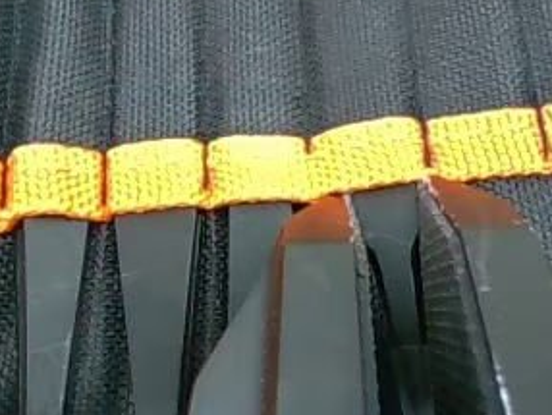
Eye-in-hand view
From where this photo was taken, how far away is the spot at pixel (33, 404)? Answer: 9.6 cm
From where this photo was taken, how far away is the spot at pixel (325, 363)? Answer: 6.5 cm
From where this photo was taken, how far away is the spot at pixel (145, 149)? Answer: 10.6 cm
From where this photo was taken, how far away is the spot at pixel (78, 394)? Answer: 9.8 cm
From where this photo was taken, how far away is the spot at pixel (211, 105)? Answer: 11.0 cm
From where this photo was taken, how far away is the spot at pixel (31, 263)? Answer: 10.0 cm
